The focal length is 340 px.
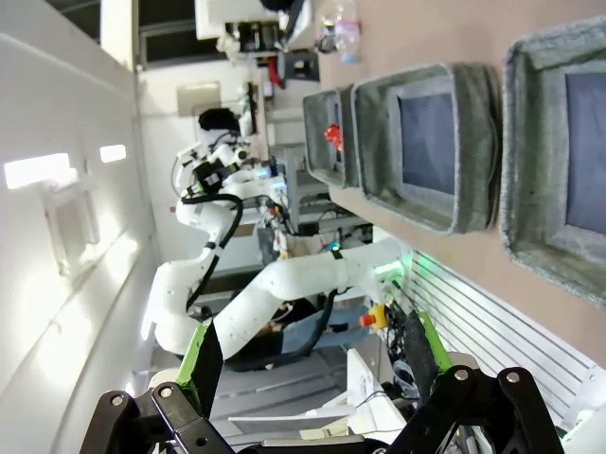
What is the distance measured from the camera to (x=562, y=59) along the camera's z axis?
0.225 meters

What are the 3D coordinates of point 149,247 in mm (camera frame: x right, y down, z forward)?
(-2572, 207, 5476)

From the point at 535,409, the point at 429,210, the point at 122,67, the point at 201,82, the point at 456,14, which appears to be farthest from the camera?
the point at 201,82

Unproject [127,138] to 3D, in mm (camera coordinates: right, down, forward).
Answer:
(-2735, -1517, 4835)

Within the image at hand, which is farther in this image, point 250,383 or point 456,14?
point 250,383

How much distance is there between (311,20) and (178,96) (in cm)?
510.0

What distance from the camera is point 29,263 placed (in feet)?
6.078

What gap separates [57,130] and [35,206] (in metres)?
0.901

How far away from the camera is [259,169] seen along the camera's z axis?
97.83 inches

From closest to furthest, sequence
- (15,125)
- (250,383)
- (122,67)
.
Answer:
(15,125) → (250,383) → (122,67)

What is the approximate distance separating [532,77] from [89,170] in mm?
3913

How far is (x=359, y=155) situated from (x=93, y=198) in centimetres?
352.2

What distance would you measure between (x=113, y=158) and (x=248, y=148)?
8.898 ft

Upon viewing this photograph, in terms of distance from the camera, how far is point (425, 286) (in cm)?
86.8

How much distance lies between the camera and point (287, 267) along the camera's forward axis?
0.894 meters

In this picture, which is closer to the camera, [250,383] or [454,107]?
[454,107]

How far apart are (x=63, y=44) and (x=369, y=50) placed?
3406 millimetres

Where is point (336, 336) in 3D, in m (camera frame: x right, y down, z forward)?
(0.289, 0.835, 2.772)

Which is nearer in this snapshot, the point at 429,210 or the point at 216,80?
the point at 429,210

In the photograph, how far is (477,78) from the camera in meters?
0.355

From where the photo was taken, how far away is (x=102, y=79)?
3703 millimetres

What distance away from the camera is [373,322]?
109.5 centimetres

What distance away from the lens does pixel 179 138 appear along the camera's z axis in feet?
19.302
